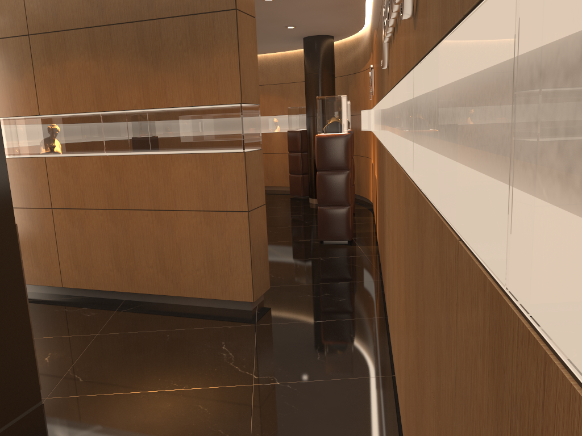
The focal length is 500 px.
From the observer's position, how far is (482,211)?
79cm

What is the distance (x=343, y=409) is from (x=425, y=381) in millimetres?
1572

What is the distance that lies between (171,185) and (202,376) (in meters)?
1.84

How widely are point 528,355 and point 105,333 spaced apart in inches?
165

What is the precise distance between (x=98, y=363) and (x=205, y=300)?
125cm

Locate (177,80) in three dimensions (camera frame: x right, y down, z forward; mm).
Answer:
(-985, -1191, 4355)

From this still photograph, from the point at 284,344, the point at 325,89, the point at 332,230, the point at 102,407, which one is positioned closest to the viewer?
the point at 102,407

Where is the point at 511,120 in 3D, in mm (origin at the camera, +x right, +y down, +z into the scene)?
(275, -122, 629)

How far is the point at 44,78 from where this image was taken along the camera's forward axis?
4.79 m

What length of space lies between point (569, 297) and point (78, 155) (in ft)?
16.4

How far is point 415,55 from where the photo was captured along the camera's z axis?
167cm

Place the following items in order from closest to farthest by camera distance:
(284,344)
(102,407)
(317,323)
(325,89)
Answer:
(102,407) → (284,344) → (317,323) → (325,89)

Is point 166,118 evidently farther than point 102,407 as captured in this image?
Yes

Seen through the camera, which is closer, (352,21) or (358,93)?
(352,21)

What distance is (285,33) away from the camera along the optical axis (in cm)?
937

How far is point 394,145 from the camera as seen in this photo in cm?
295

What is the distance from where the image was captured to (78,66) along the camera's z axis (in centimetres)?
465

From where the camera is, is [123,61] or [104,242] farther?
[104,242]

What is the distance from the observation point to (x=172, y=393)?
3.24m

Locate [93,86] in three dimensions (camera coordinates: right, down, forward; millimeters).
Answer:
(-1817, -1210, 4637)

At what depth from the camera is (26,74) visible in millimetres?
4848

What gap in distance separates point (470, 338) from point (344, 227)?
239 inches

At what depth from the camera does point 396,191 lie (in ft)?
9.00
